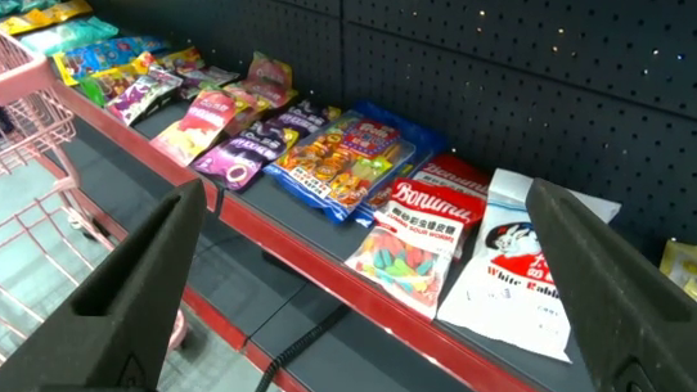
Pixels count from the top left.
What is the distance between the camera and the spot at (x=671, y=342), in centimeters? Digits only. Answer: 7.4
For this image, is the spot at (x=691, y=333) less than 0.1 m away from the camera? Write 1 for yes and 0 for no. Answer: 1
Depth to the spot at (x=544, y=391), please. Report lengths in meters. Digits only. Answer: 0.438
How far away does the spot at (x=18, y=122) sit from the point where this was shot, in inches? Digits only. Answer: 22.4
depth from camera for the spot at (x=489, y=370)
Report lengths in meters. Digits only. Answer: 0.460
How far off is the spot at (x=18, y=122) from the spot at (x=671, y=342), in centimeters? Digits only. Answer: 71.9
